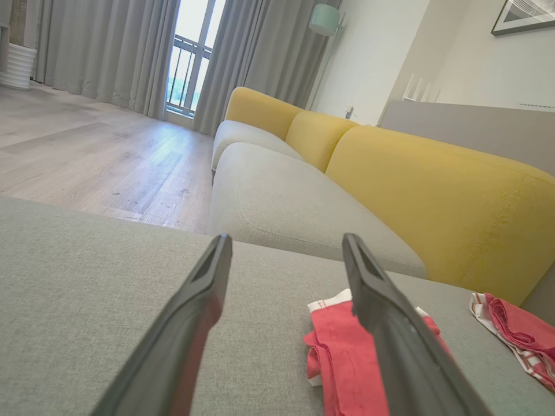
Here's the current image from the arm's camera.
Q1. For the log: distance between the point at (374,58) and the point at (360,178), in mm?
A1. 1373 mm

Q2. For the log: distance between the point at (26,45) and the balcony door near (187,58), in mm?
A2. 1506 mm

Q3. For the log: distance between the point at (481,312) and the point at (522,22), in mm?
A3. 1648 mm

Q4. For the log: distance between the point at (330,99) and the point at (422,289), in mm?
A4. 2687 mm

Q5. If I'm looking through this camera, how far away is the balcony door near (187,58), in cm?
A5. 339 cm

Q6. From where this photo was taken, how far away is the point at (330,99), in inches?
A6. 112 in

